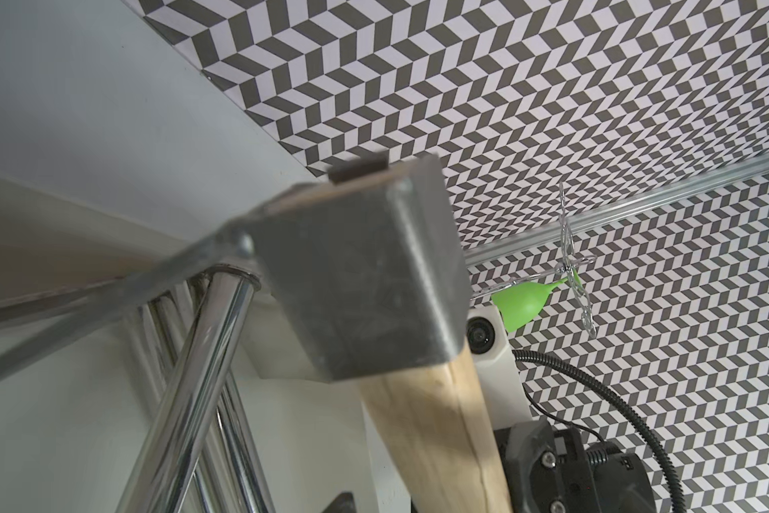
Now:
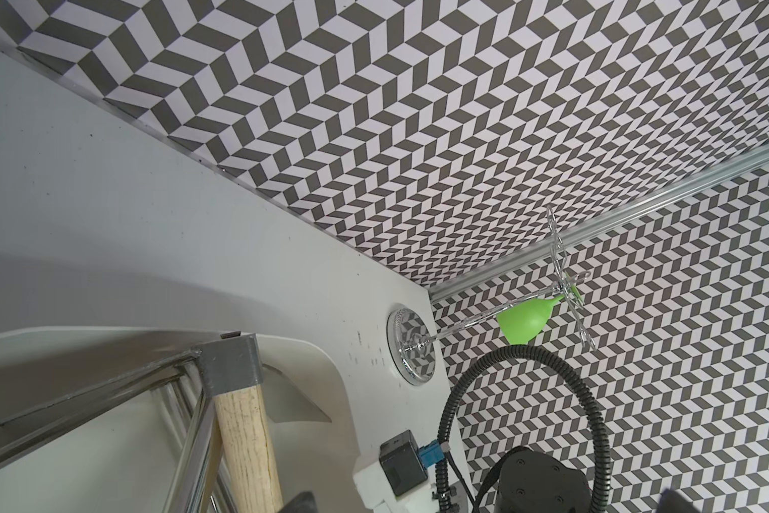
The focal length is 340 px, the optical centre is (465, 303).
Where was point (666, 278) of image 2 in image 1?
[658, 276]
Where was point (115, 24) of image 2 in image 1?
out of view
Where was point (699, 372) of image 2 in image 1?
[685, 370]
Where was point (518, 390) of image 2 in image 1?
hidden
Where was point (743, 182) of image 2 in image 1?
[734, 191]
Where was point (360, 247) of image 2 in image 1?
hidden
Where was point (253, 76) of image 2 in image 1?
out of view
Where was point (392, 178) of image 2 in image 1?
[404, 128]
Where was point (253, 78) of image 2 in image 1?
out of view
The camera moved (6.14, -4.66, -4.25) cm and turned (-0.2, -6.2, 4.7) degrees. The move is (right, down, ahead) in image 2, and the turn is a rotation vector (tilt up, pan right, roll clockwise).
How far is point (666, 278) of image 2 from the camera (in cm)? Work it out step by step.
Same point in image 1: (658, 276)
Lens distortion: small
With the camera's turn undone = (658, 276) rotated by (0.2, 6.2, -4.7) degrees = (707, 254)
Shift in x = 707 − 666 = 41 px
Pixels from centre = 707 − 465 = 242 px
Depth = (focal length × move right − pixels from centre × move ahead) ÷ shift = (340 × 6.14 − 242 × (-4.25)) ÷ 41 = (2087.6 − (-1028.5)) ÷ 41 = 3116.1 ÷ 41 = 76.0 cm
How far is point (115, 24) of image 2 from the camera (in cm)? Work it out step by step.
Same point in image 1: out of view, so can't triangulate
Depth by eye ≈ 27.6 cm
